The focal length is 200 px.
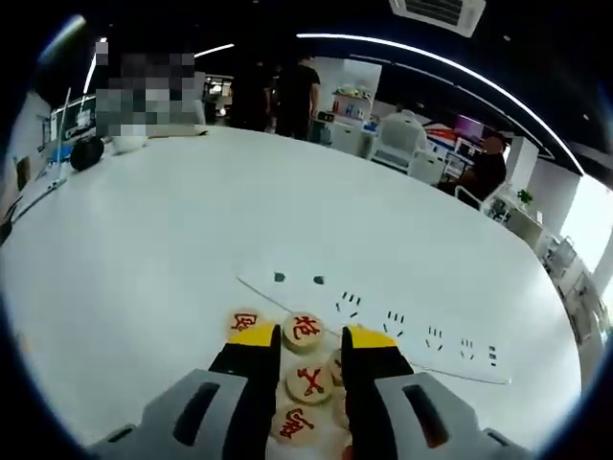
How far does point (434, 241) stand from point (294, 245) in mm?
215

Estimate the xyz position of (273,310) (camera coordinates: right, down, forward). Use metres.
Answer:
(-0.026, 0.056, 0.139)

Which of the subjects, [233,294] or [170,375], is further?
[233,294]

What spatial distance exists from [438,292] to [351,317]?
0.111 meters

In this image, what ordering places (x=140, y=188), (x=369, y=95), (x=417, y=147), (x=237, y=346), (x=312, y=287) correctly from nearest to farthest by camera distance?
(x=237, y=346) → (x=312, y=287) → (x=140, y=188) → (x=417, y=147) → (x=369, y=95)

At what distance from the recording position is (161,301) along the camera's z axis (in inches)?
4.65

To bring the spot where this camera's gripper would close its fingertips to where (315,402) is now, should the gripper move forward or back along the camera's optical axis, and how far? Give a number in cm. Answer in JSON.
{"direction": "back", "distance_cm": 4.5}

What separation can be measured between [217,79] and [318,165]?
514.2cm

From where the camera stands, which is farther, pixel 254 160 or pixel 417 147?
pixel 417 147

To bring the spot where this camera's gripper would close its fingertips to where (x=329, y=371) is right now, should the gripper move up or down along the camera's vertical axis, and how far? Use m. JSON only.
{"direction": "down", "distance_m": 0.026}

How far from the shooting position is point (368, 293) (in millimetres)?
168

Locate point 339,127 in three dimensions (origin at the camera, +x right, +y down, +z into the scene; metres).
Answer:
(0.417, -1.454, 2.542)

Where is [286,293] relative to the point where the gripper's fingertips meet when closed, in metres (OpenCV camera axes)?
(-0.029, -0.007, 0.026)

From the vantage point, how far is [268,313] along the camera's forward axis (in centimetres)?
13.6

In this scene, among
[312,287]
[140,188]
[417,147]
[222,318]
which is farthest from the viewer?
[417,147]

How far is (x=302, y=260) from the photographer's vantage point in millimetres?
189

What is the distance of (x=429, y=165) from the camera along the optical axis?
7.017 ft

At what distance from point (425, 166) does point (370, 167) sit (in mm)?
2131

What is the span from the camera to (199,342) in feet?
0.342

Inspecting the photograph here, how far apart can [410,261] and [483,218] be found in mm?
498

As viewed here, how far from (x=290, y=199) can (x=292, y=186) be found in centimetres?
5.0

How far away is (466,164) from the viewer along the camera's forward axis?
6.769ft

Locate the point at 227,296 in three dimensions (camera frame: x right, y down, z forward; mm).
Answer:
(-62, 48, 140)

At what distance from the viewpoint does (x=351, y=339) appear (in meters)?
0.095

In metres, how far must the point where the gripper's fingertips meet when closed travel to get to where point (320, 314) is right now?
0.017

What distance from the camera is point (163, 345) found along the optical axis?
3.63 inches

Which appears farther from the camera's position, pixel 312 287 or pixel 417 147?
pixel 417 147
